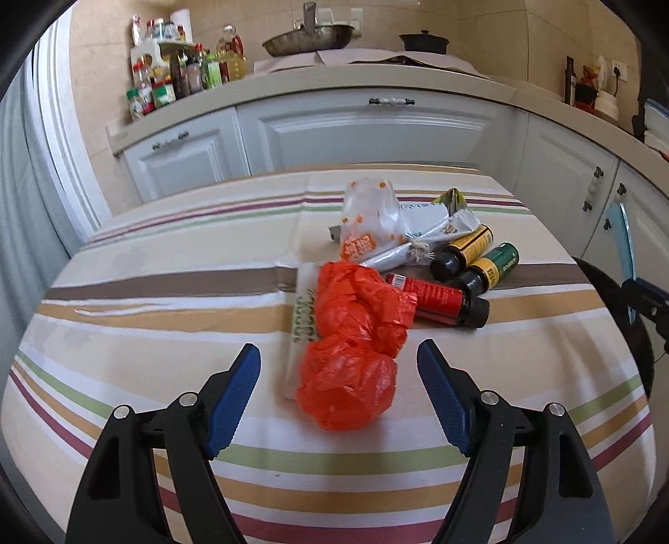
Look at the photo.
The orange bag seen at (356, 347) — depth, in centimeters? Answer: Roughly 11.1 centimeters.
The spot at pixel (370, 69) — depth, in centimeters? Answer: Roughly 45.5 centimeters.
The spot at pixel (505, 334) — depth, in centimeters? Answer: Roughly 14.5 centimeters.
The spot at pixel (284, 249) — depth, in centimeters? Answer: Roughly 22.7 centimeters.
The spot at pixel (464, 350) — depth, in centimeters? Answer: Roughly 14.2 centimeters.
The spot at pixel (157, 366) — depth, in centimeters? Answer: Roughly 14.3 centimeters.
